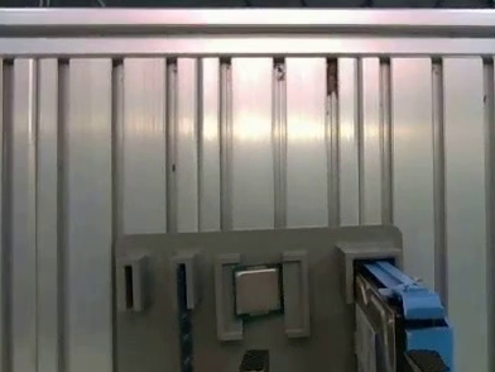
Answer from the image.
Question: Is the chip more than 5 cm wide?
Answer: no

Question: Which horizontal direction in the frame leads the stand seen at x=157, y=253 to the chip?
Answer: right

